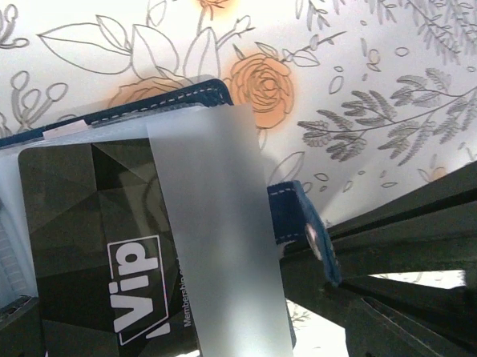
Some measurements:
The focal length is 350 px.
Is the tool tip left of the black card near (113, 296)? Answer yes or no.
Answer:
No.
